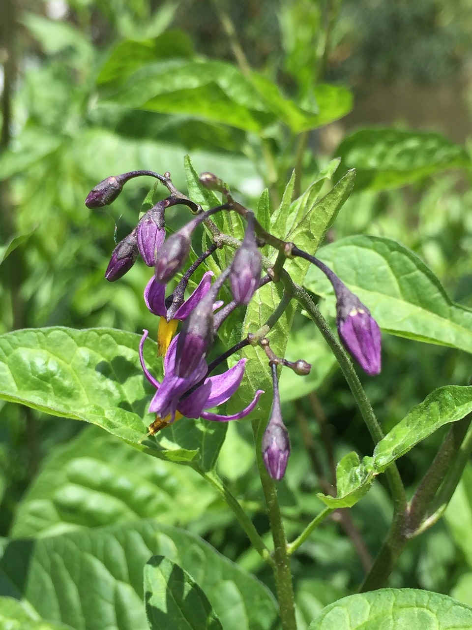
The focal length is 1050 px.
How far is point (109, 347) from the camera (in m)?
0.138
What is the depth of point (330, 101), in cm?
19.8
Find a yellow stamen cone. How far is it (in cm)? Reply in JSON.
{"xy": [165, 334], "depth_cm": 13.1}
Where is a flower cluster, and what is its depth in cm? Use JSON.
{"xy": [211, 312], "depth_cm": 11.7}
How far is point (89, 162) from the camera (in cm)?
25.0
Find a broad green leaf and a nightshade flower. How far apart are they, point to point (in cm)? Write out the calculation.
Broad green leaf: pixel (106, 488), depth ≈ 18.9 cm
Nightshade flower: pixel (198, 398), depth ≈ 12.1 cm
Gap across the image ≈ 2.9 cm
Depth gap = 18.9 - 12.1 = 6.8 cm
Straight-line distance = √(gap across the image² + depth gap²) = √(2.9² + 6.8²) = 7.4 cm
